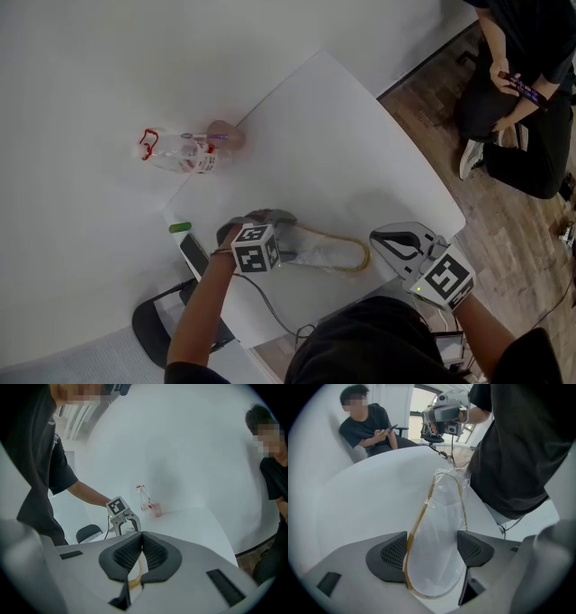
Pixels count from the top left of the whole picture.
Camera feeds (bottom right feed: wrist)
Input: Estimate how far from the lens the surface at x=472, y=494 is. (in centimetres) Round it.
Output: That's 23 cm.
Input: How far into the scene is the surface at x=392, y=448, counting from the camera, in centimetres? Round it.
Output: The camera is 60 cm from the surface at x=392, y=448.
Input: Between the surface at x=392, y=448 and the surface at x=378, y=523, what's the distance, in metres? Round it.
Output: approx 0.85 m
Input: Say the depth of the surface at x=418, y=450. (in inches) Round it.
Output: I'd estimate 11 in.
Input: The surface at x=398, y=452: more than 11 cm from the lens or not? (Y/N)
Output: Y
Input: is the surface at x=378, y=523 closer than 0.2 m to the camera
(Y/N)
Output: Y
